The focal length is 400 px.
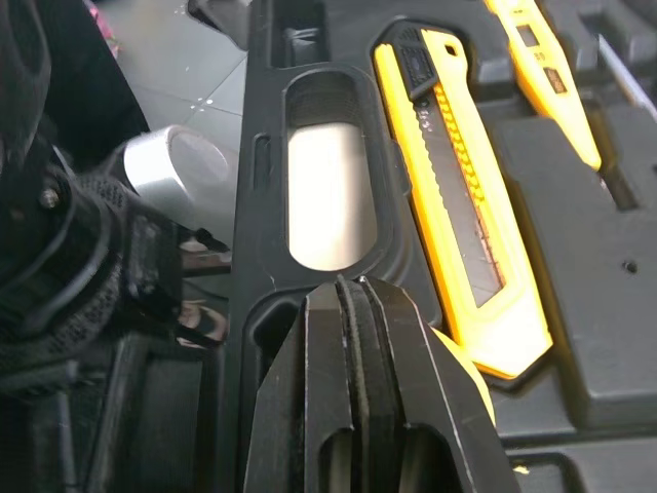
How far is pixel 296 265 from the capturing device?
0.108m

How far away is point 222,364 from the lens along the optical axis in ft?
0.340

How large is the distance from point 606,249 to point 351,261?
6.7 cm

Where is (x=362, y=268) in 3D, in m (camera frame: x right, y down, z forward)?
(0.009, 0.005, 0.104)

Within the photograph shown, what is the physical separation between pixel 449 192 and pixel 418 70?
0.060 metres

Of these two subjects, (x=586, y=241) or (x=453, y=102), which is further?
(x=453, y=102)

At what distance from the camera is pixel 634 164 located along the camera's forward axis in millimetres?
112

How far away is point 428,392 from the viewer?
60mm

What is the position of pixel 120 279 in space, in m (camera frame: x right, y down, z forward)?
(-0.107, 0.015, 0.208)

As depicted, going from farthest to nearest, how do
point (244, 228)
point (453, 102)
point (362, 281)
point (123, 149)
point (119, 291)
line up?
point (123, 149) → point (119, 291) → point (453, 102) → point (244, 228) → point (362, 281)

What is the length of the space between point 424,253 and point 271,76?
83 mm

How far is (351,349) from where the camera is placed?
0.221ft

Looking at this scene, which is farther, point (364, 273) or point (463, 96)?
point (463, 96)

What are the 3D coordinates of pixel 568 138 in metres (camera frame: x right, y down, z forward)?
(0.074, -0.035, 0.123)

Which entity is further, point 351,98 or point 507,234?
point 351,98

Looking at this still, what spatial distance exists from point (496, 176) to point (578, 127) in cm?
3.4

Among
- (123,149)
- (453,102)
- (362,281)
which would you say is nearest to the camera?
(362,281)

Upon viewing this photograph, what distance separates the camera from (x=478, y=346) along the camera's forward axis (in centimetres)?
9.7

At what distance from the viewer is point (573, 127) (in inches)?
4.98

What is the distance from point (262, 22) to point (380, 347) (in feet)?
0.498

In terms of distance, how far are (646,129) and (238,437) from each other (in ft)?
0.462

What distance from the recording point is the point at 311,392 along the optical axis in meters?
0.060

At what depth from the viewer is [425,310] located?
102 millimetres
